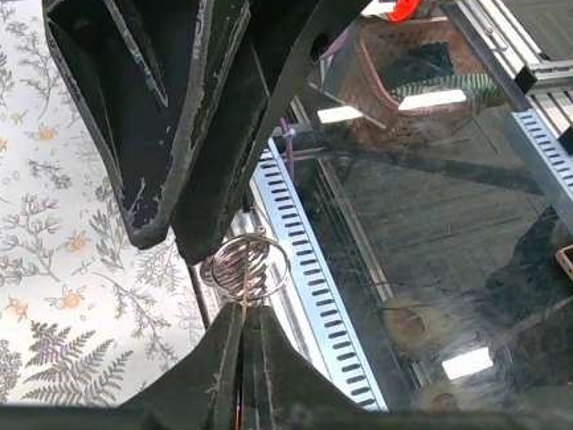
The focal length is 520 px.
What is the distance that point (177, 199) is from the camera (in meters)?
0.134

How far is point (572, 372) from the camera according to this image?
20.18 inches

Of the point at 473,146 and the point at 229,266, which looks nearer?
the point at 229,266

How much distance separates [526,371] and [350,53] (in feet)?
1.467

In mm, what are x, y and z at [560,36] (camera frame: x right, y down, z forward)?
(1298, -844, 2576)

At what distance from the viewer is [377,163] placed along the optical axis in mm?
611

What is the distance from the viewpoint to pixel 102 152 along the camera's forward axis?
0.145m

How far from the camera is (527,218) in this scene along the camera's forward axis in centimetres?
61.6

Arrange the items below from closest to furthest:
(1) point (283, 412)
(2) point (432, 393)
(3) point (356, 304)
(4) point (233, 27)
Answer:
(1) point (283, 412) → (4) point (233, 27) → (2) point (432, 393) → (3) point (356, 304)

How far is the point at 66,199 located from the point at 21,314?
124mm

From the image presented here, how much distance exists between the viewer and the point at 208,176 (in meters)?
0.153

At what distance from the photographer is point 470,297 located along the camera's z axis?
0.535 m

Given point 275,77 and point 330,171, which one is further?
point 330,171

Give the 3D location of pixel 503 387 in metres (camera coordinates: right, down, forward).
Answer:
(0.205, 0.163, 0.486)

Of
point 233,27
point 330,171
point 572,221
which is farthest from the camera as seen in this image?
point 572,221

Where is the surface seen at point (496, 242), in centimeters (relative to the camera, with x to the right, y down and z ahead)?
(23.3, 3.2, 58.5)

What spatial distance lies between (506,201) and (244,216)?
317mm

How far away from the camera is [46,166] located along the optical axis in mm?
510

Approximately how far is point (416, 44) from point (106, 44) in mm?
668

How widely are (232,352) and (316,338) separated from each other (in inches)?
14.97

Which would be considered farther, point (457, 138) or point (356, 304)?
point (457, 138)

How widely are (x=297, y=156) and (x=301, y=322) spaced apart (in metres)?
0.200

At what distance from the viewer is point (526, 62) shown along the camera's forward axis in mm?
784
